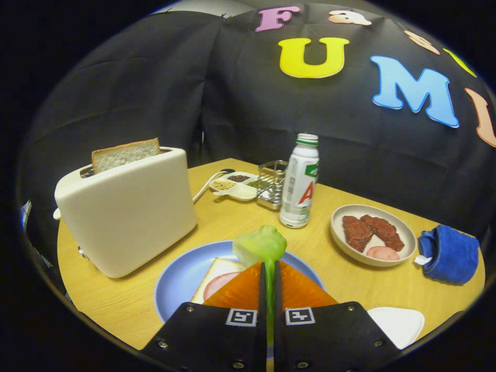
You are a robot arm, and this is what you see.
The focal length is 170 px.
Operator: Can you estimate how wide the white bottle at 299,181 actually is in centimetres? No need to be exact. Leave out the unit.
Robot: 6
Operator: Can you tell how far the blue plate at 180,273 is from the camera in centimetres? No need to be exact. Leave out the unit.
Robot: 18
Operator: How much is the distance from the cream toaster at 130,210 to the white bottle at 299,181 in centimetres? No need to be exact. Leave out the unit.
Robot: 27
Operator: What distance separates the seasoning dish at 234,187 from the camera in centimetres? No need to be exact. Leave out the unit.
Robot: 46
